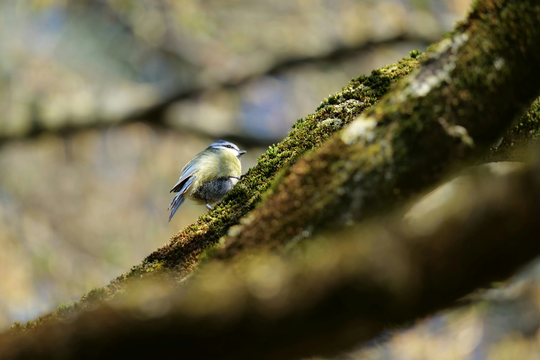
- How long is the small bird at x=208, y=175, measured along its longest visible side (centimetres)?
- 10.3 cm
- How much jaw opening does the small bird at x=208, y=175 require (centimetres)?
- 5.2 cm
